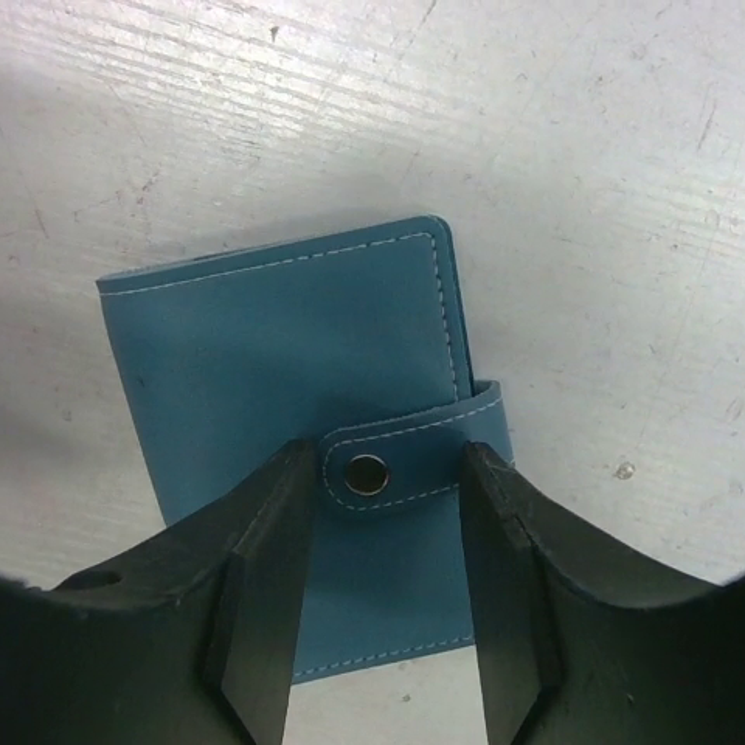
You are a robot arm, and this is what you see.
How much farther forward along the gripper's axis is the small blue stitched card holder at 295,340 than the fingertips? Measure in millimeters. About 16 millimeters, forward only.
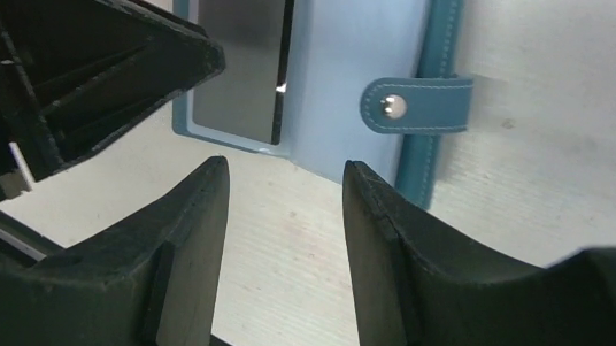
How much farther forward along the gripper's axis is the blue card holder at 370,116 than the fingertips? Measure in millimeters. About 36 millimeters, forward only.
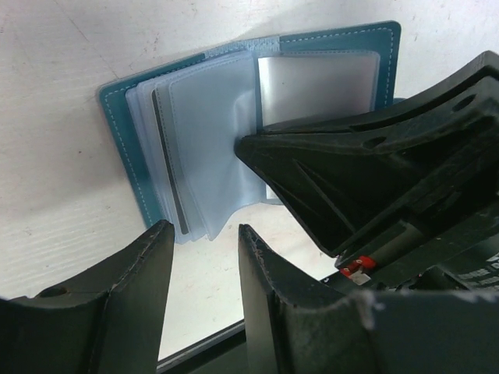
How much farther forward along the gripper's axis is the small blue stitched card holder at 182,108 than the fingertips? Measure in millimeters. About 57 millimeters, forward only.
